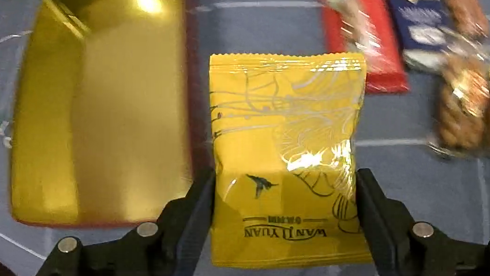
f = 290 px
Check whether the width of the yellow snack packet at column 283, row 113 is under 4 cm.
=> no
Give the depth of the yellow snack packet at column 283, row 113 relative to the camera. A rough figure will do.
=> Looks like 11 cm.
